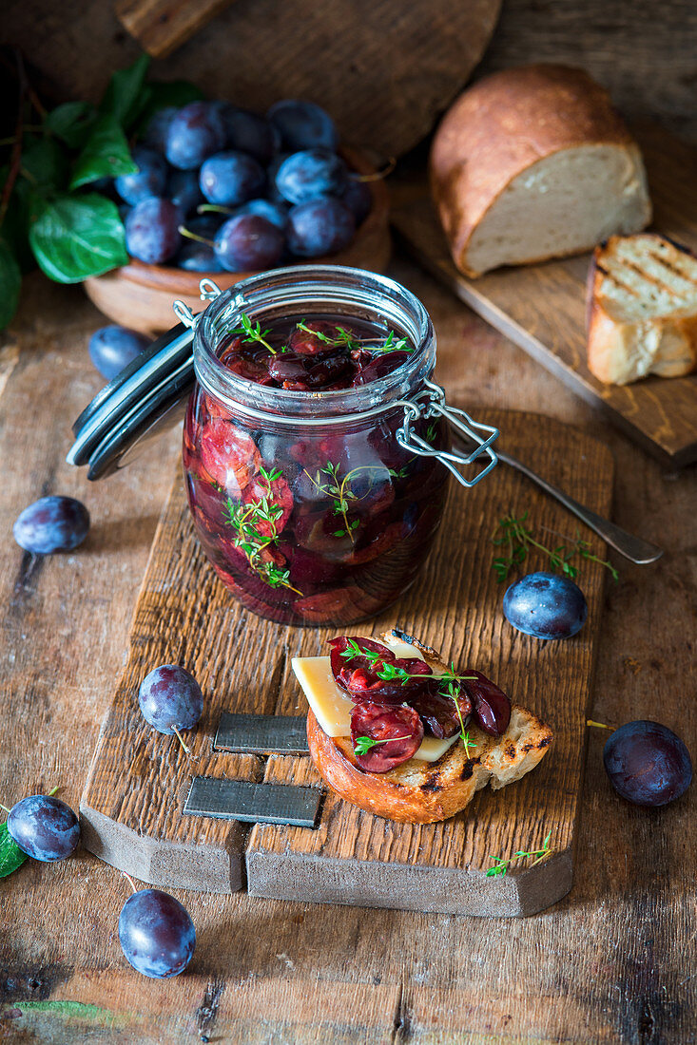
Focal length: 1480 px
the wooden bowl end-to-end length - 0.17 m
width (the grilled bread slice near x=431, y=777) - 0.09 m
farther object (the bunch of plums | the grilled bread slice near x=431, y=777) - the bunch of plums
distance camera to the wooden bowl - 0.82 m
